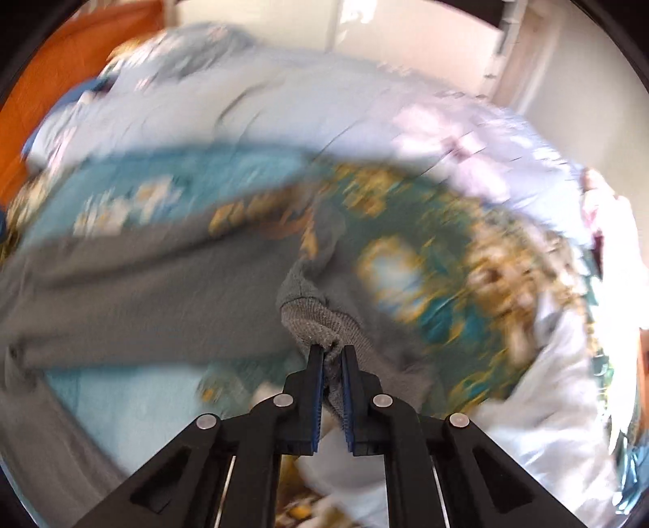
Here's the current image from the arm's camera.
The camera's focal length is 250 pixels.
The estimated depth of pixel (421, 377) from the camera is 0.172 m.
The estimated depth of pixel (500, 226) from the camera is 0.292 m.
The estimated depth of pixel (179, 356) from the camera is 0.159 m.
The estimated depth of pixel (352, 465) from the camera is 0.116 m.
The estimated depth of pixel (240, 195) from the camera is 0.265 m.
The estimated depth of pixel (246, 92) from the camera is 0.326 m.
